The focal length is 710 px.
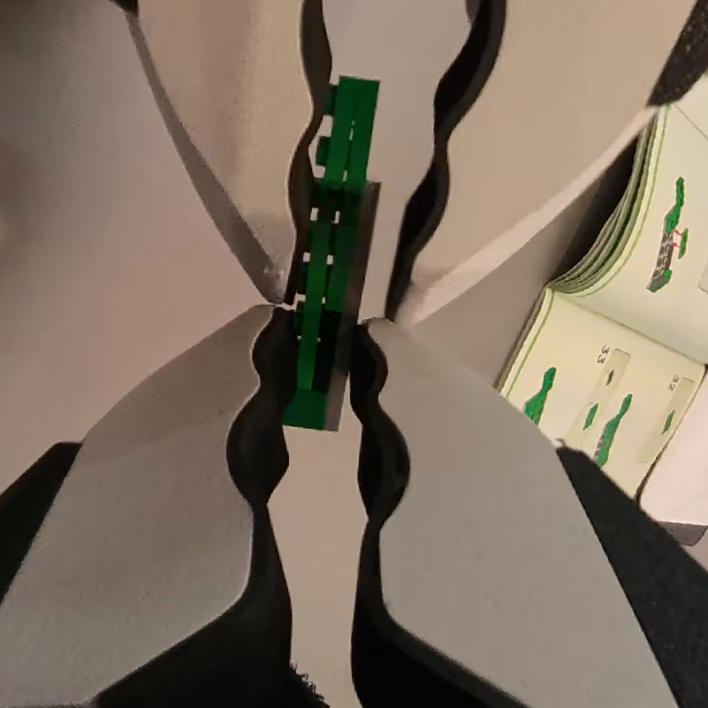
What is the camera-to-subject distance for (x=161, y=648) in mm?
66

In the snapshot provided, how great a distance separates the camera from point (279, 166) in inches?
4.04

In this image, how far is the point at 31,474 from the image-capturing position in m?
0.09

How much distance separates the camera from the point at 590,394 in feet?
1.17

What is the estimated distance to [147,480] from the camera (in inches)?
3.42

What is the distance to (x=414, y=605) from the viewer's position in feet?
0.24

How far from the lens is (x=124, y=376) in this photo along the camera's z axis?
0.662 feet
